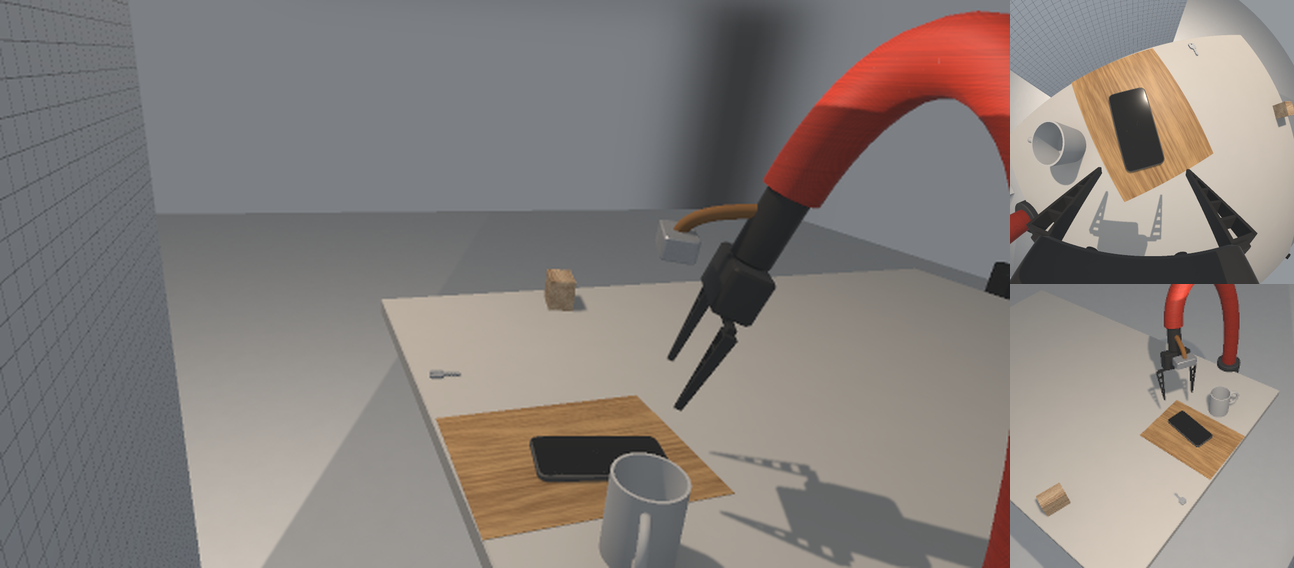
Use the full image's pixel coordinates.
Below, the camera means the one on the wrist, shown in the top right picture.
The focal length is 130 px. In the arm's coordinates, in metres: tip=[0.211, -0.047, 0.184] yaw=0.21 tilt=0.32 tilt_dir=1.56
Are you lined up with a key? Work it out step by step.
Key: at (1193, 48)
Going straight down, the gripper lands at: (1141, 163)
Error right in the picture ≈ 0.129 m
Error up in the picture ≈ 0.286 m
Picture right, in the arm's axes = (cos(yaw), sin(yaw)) = (cos(0.21), sin(0.21)) = (0.978, 0.208)
Picture up, in the arm's axes = (-sin(yaw), cos(yaw)) = (-0.208, 0.978)
Move = error right × picture right + error up × picture up = 0.129 × (0.978, 0.208) + 0.286 × (-0.208, 0.978) = (0.067, 0.307) m
New position = tip + move = (0.211, -0.047) + (0.067, 0.307) = (0.278, 0.260) m
Length of the move = √(0.067² + 0.307²) = 0.314 m
Lined up (within 0.02 m)? 0.314 ≥ 0.02, so no
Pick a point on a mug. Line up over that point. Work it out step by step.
Mug: at (1052, 144)
Going straight down, the gripper lands at: (1141, 163)
Error right in the picture ≈ -0.174 m
Error up in the picture ≈ 0.029 m
Picture right, in the arm's axes = (cos(yaw), sin(yaw)) = (cos(0.21), sin(0.21)) = (0.978, 0.208)
Picture up, in the arm's axes = (-sin(yaw), cos(yaw)) = (-0.208, 0.978)
Move = error right × picture right + error up × picture up = -0.174 × (0.978, 0.208) + 0.029 × (-0.208, 0.978) = (-0.176, -0.008) m
New position = tip + move = (0.211, -0.047) + (-0.176, -0.008) = (0.035, -0.055) m
Length of the move = √((-0.176)² + (-0.008)²) = 0.176 m
Lined up before moving (within 0.02 m)? 0.176 ≥ 0.02, so no
